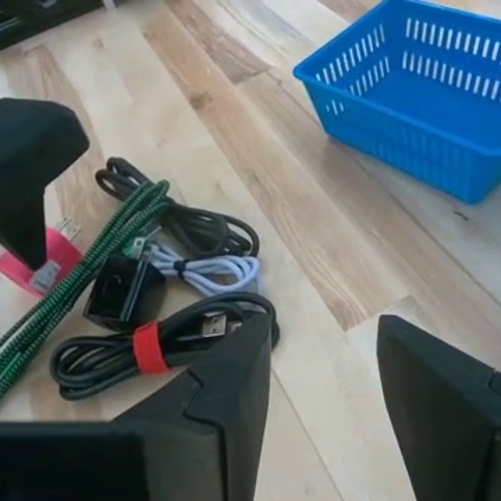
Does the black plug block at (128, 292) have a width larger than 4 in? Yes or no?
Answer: no
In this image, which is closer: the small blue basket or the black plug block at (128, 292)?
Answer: The black plug block, by the look of it.
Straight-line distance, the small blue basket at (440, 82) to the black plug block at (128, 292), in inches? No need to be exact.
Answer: I'd say 11 in.
